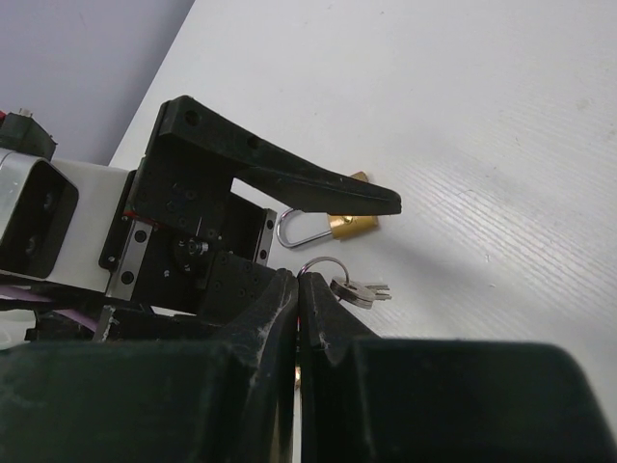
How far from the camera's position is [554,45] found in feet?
0.986

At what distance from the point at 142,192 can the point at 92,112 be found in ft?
1.931

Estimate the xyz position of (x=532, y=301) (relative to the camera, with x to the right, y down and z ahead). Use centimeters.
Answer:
(16.8, 5.4, 27.9)

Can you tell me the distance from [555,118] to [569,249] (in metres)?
0.103

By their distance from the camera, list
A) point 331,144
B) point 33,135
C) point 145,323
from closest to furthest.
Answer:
point 33,135 < point 145,323 < point 331,144

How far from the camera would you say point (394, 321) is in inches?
13.15

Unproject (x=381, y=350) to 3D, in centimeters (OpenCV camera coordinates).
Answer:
(0.6, 1.0, 3.2)

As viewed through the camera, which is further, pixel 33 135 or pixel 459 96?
pixel 459 96

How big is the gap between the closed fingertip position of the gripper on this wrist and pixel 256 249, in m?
0.089

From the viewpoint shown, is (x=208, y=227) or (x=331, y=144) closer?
(x=208, y=227)

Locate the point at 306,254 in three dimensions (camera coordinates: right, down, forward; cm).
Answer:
(0.0, 2.7, 40.1)

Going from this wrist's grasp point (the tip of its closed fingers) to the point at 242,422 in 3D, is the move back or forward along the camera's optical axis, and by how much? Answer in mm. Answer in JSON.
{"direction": "back", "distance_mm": 106}

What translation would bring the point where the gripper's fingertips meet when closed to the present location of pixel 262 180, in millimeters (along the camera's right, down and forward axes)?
(-20, -44, 49)

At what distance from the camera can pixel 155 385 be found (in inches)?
1.20

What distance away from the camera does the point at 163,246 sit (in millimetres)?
187

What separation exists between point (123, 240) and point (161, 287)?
2.9 centimetres

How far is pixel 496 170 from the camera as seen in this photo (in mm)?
309

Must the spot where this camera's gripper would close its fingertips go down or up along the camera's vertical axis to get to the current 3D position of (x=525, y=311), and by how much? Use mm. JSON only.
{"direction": "down", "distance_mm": 43}

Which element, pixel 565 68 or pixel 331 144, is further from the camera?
pixel 331 144

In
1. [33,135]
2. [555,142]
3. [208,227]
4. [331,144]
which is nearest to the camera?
[33,135]

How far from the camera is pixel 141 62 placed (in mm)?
650

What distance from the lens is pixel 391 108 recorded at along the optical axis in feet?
1.227

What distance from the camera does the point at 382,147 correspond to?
14.67 inches

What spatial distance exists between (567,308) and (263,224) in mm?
222

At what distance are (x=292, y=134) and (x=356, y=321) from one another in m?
0.377

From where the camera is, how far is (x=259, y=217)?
0.793ft
